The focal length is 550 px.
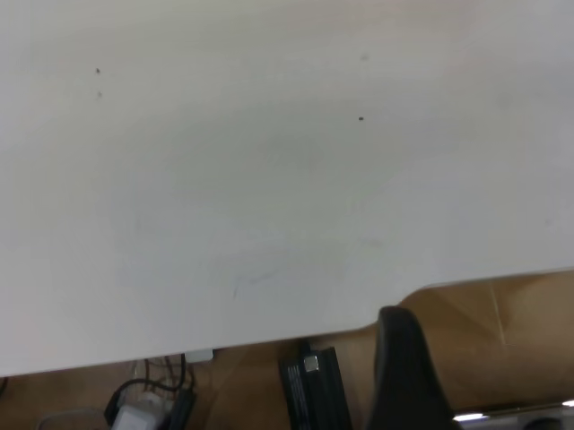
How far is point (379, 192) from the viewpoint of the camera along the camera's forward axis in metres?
0.42

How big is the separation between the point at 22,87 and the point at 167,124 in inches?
4.70

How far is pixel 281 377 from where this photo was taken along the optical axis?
133.6 centimetres

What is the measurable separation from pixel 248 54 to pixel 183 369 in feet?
3.46

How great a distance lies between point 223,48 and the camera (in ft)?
1.45

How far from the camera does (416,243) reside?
40.9 centimetres

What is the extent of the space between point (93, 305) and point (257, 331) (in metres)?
0.12

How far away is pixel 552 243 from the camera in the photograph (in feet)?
1.34

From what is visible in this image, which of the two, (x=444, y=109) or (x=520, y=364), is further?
(x=520, y=364)

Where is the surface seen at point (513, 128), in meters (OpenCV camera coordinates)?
(0.169, -0.072, 0.426)

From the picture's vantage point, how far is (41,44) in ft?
1.46

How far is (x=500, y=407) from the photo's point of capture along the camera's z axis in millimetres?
1300

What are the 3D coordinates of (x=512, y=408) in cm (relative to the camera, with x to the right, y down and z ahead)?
(51.2, 43.9, 129.7)

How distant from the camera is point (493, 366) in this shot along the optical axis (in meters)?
1.32

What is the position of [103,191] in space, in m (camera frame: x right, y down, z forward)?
(-0.144, -0.023, 0.421)

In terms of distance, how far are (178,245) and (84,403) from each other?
110.0cm

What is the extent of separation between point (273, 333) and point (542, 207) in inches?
8.69

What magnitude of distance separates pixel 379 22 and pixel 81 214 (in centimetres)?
27.8

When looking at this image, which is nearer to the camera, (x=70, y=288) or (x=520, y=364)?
(x=70, y=288)

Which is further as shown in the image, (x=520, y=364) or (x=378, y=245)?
(x=520, y=364)

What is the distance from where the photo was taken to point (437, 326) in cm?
133.9
